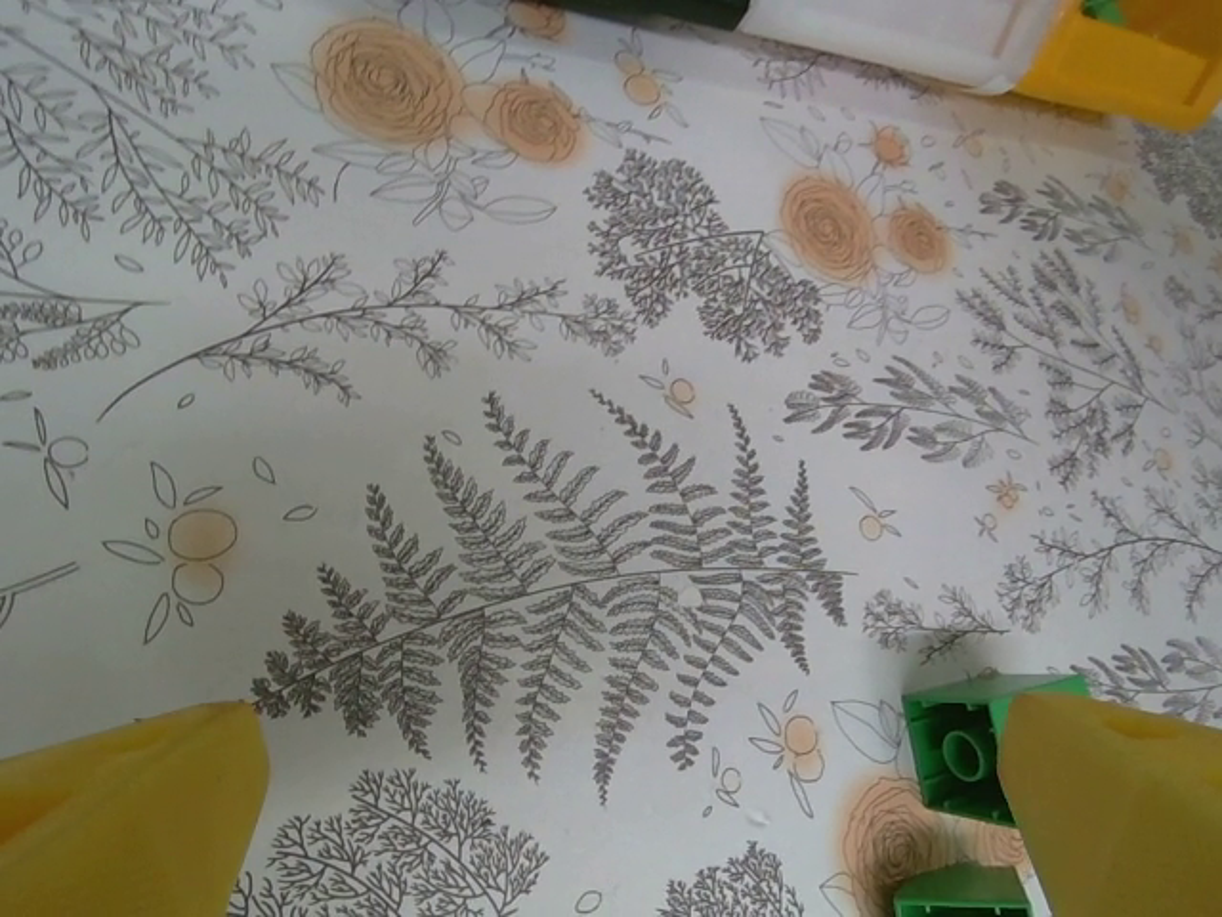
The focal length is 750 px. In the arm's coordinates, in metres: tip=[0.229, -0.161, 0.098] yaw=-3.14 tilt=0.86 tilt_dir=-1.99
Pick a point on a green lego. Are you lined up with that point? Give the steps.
Green lego: pixel (965, 889)
Going straight down, the gripper lands at: (470, 719)
Error right in the image ≈ 0.128 m
Error up in the image ≈ -0.043 m
Image right, in the arm's axes = (cos(yaw), sin(yaw)) = (cos(-3.14), sin(-3.14)) = (-1.000, -0.002)
Image up, in the arm's axes = (-sin(yaw), cos(yaw)) = (0.002, -1.000)
Move = error right · image right + error up · image up = 0.128 · (-1.000, -0.002) + (-0.043) · (0.002, -1.000) = (-0.128, 0.043) m
Goal = tip + move = (0.229, -0.161) + (-0.128, 0.043) = (0.101, -0.118) m
Length of the move = √((-0.128)² + 0.043²) = 0.135 m
Lined up (within 0.02 m)? 0.135 ≥ 0.02, so no
